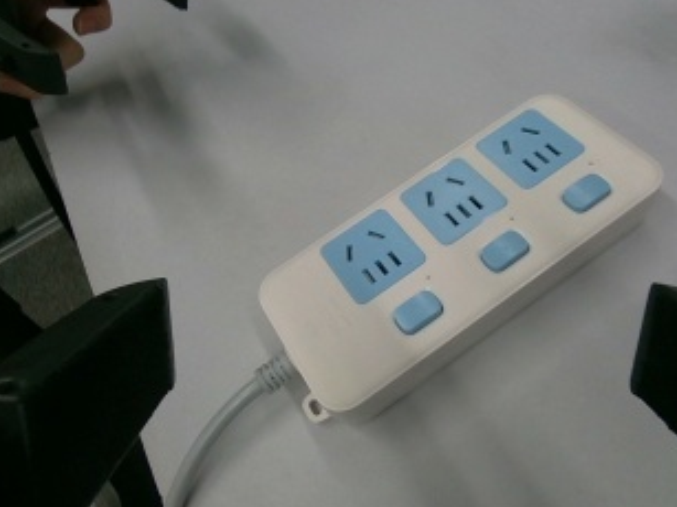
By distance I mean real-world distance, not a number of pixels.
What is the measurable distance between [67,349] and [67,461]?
15 millimetres

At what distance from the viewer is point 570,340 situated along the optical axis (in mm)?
192

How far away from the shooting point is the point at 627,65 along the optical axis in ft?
0.832

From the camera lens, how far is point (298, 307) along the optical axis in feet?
0.647

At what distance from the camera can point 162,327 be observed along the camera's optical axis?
8.8 centimetres

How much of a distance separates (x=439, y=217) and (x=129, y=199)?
19.7 centimetres

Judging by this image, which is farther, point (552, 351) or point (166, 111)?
point (166, 111)

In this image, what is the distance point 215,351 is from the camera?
23.0 centimetres

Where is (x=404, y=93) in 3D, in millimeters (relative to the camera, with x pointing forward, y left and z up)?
(284, -40, 95)

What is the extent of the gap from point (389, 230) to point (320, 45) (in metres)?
0.183

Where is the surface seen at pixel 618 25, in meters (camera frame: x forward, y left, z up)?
(0.269, -0.161, 0.131)

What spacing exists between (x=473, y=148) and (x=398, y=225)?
51 millimetres

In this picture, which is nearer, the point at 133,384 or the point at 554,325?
the point at 133,384

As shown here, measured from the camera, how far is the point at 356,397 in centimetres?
17.4

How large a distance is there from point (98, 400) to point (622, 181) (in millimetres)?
198

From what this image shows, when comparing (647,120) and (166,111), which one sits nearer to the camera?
(647,120)

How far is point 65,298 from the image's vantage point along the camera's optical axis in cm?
113.0

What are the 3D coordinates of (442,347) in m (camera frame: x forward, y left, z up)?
(0.177, -0.039, -0.035)

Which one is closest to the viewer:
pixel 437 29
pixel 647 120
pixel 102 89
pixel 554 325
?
pixel 554 325

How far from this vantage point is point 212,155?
0.298 m

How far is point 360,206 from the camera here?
25.1cm

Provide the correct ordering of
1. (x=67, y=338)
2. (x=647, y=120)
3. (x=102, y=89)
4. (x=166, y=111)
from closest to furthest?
(x=67, y=338), (x=647, y=120), (x=166, y=111), (x=102, y=89)

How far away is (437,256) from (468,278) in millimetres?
16
